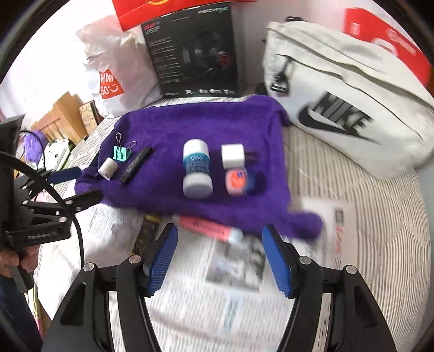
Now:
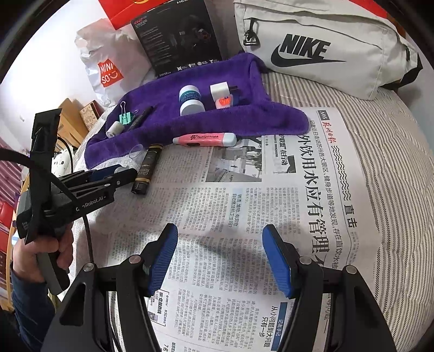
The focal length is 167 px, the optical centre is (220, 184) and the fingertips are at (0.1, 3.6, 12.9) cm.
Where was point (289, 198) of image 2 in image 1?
[280, 313]
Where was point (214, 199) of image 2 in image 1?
[212, 301]
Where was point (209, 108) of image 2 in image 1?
[217, 184]
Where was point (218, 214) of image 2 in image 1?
[214, 315]
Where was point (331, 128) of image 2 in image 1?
[342, 237]
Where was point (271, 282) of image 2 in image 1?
out of view
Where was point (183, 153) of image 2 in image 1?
[183, 238]
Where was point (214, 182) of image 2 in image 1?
[213, 283]
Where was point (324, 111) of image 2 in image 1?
[341, 211]
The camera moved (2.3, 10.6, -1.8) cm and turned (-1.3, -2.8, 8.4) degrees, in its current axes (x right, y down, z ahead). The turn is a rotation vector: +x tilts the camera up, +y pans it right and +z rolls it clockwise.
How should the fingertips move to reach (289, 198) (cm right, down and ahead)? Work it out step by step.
Same point in image 1: (280, 313)
Lens distortion: too large to triangulate
Estimated depth ≈ 14.6 cm
Right of the camera ≈ 6.4 cm
Down from the camera ≈ 1.4 cm
From the fingertips = (right, down, depth) − fingertips = (6.4, 1.4, 14.6) − (0.1, 3.6, 12.9) = (6.3, -2.2, 1.7) cm
If I closed now, would that point be between the fingertips? no
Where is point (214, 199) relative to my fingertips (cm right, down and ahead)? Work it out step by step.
Same point in image 1: (212, 301)
Lens distortion: too large to triangulate
Estimated depth ≈ 16.6 cm
Right of the camera = (x − centre x) × depth / focal length = (214 − 220) × 16.6 / 167 = -0.6 cm
Down from the camera = (y − centre y) × depth / focal length = (199 − 184) × 16.6 / 167 = 1.5 cm
From the fingertips = (right, down, depth) − fingertips = (-0.6, 1.5, 16.6) − (0.1, 3.6, 12.9) = (-0.7, -2.1, 3.7) cm
If I closed now, would that point be between the fingertips? no
